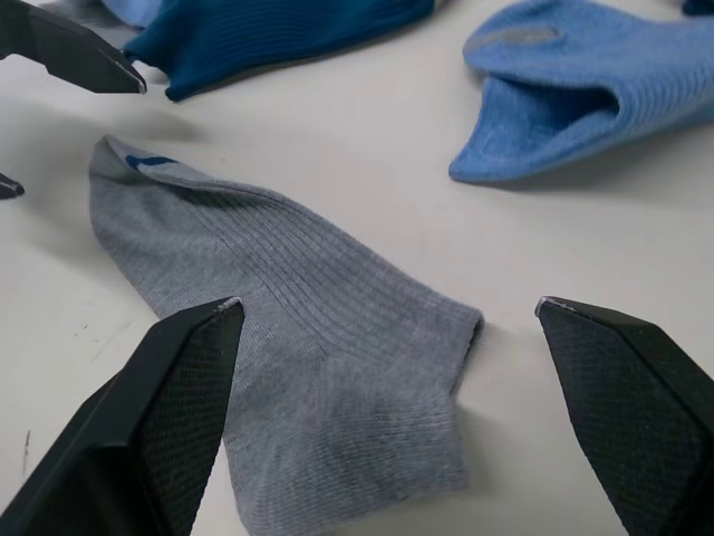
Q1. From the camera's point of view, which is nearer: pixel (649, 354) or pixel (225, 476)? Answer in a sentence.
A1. Pixel (649, 354) sits closer.

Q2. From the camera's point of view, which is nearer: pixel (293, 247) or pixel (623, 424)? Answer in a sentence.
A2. Pixel (623, 424) sits closer.

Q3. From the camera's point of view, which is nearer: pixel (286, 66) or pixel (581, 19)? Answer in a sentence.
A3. Pixel (581, 19) sits closer.

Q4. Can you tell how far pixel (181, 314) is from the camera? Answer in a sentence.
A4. I'd say 8.2 cm.

